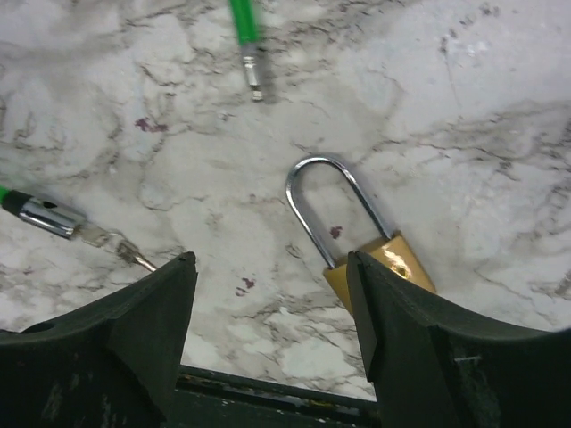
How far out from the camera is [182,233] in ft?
0.86

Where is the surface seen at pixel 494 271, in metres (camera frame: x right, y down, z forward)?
(0.127, 0.034, 0.213)

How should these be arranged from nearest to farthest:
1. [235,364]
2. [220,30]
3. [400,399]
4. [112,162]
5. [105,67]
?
[400,399] < [220,30] < [105,67] < [112,162] < [235,364]

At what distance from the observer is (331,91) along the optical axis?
0.20 m

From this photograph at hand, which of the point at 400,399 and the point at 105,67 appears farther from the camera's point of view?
the point at 105,67

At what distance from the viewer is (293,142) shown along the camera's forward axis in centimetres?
21.8

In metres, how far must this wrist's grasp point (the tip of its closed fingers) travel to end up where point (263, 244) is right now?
0.10

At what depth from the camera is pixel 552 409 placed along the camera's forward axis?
4.2cm

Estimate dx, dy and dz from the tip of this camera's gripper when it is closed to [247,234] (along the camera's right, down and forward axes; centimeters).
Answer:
(-2.3, -0.7, 9.9)

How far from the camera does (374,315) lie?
0.390 ft

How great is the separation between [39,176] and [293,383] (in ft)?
0.87

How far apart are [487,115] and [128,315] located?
19.5 cm

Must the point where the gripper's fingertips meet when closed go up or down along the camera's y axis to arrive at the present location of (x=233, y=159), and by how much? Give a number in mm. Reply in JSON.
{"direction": "up", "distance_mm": 58}

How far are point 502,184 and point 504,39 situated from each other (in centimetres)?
7.5

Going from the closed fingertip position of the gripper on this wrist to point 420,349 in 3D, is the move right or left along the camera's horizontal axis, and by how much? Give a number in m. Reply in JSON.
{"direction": "right", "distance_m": 0.035}

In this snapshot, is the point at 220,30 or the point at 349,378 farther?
the point at 349,378

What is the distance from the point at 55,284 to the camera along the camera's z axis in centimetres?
31.9

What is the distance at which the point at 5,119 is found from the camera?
0.887 feet

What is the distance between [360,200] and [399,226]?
3.2cm

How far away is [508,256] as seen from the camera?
20.8cm

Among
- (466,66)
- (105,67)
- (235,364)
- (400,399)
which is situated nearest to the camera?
(400,399)

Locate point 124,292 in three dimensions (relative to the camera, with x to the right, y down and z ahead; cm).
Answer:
(-4.7, 2.2, 10.0)

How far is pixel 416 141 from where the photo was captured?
0.20 m

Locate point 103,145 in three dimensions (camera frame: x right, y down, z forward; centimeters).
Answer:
(-13.5, -5.2, 25.5)

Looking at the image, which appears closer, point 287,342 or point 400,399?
point 400,399

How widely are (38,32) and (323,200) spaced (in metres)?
0.23

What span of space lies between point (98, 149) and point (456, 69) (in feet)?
0.80
